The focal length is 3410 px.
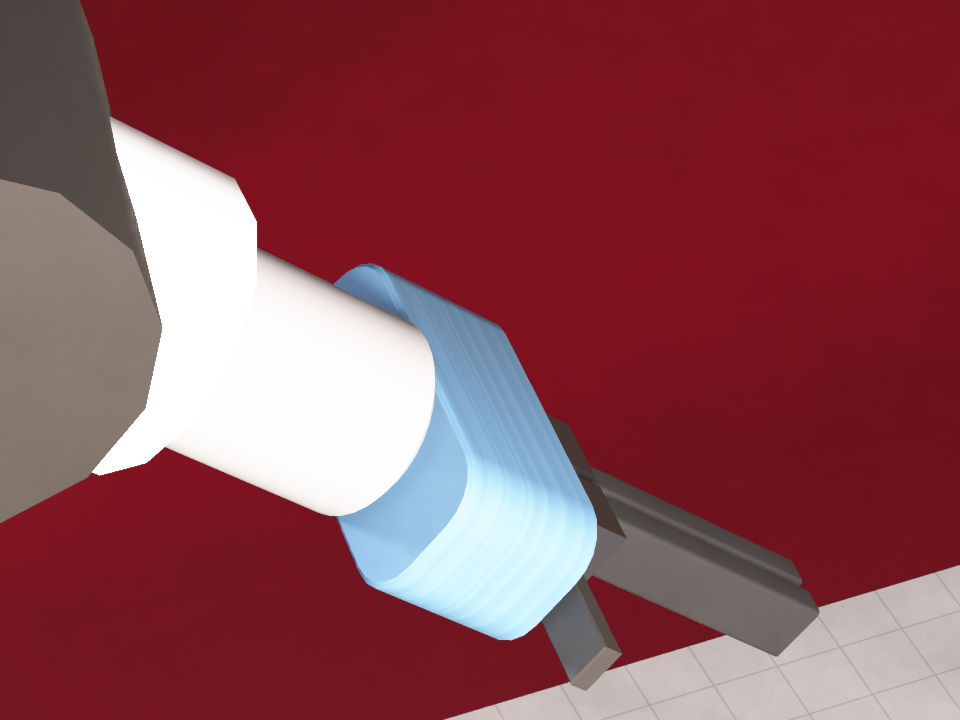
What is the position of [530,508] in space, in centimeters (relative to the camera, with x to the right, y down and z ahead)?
(1.2, 3.5, 80.0)

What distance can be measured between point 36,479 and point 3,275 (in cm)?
5.7

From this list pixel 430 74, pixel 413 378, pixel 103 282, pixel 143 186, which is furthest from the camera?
pixel 430 74

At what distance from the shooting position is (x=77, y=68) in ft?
2.404

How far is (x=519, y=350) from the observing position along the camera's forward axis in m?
2.829

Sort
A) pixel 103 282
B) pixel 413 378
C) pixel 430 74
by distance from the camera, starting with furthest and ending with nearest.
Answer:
pixel 430 74, pixel 413 378, pixel 103 282

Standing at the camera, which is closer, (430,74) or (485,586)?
(485,586)

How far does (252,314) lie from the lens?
0.769 meters

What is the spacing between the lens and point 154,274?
0.737 metres

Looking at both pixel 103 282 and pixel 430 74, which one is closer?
pixel 103 282

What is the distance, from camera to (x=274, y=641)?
2570 millimetres

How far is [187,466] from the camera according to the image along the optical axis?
8.910ft

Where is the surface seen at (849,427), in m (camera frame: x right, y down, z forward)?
(0.299, 0.055, 2.761)

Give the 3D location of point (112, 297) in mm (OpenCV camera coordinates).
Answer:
(-75, -13, 699)

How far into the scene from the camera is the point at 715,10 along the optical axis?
3.204 metres

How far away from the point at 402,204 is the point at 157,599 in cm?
52.2

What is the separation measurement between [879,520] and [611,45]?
0.665 meters

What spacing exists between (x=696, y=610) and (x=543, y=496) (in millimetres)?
100

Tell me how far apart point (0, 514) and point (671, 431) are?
204.1 cm

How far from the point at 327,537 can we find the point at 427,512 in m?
1.867

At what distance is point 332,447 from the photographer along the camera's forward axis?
2.591 ft

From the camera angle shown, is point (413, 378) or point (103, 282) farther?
point (413, 378)

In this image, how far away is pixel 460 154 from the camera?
9.943 ft
